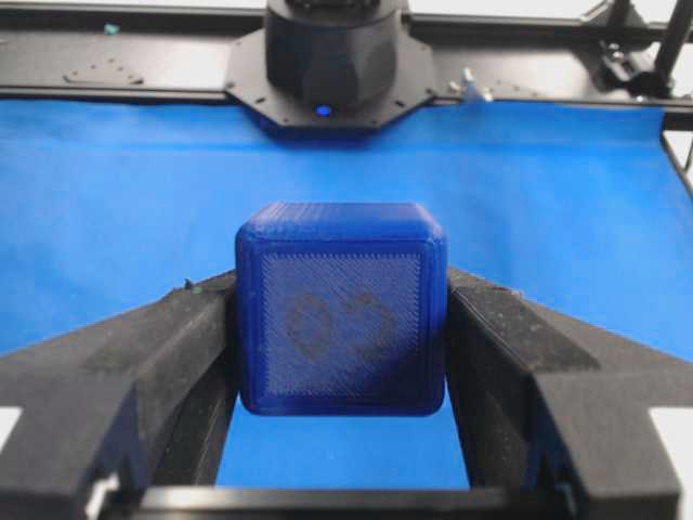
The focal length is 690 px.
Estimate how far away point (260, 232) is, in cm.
13.5
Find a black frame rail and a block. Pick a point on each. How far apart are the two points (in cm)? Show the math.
Black frame rail: pixel (543, 82), depth ≈ 66.1 cm
Block: pixel (340, 310), depth ≈ 13.6 cm
Gap in the image plane ≈ 26.6 cm
Depth gap = 66.1 - 13.6 = 52.5 cm
Total distance = √(gap in the image plane² + depth gap²) = √(26.6² + 52.5²) = 58.9 cm
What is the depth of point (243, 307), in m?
0.138
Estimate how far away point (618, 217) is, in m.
0.534
